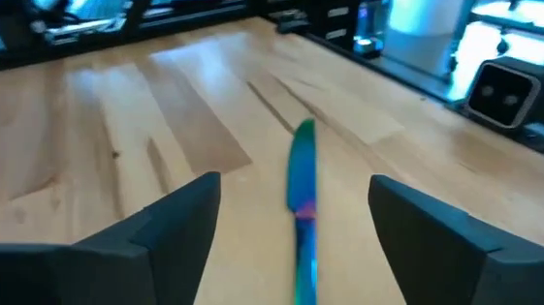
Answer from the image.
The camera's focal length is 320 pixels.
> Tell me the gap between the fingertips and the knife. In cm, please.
11.4 centimetres
